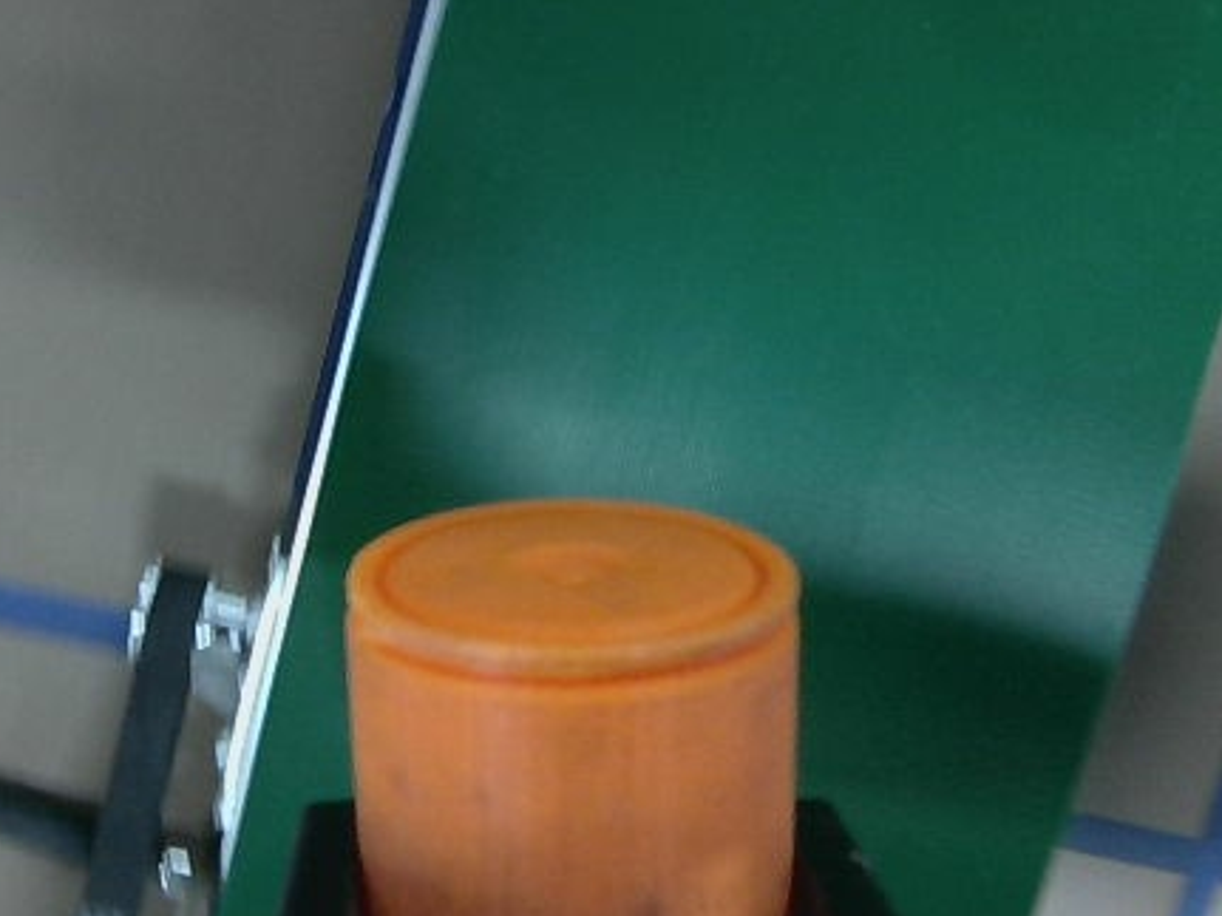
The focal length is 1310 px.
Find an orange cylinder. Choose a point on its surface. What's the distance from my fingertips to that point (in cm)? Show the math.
Where the fingertips would meet: at (563, 876), depth ≈ 16.0 cm
Orange cylinder: at (571, 667), depth ≈ 11.7 cm
Forward = object depth - fingertip depth = 11.7 - 16.0 = -4.3 cm
Right of the fingertips ≈ -0.3 cm
Down from the fingertips ≈ -3.4 cm
Total distance = √(forward² + right² + down²) = √((-4.3)² + (-0.3)² + (-3.4)²) = 5.5 cm
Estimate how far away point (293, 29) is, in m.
0.283
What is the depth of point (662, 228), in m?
0.223
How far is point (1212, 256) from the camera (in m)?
0.229
